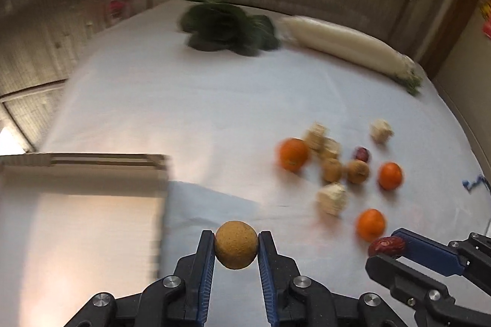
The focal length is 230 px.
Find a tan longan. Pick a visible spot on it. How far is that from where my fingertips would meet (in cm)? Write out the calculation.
Where the fingertips would meet: at (234, 244), depth ~ 13.1 cm
Tan longan: at (236, 245), depth ~ 10.7 cm
Ahead = object depth - fingertip depth = 10.7 - 13.1 = -2.4 cm
Right of the fingertips ~ 0.1 cm
Down from the fingertips ~ -0.6 cm
Total distance = sqrt(ahead**2 + right**2 + down**2) = sqrt((-2.4)**2 + 0.1**2 + (-0.6)**2) = 2.5 cm
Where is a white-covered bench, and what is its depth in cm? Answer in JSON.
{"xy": [199, 107], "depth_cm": 26.2}
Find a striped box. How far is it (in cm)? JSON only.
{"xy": [68, 163], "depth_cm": 17.9}
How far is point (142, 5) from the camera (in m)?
0.418
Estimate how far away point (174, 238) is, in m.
0.185
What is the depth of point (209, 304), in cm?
16.3
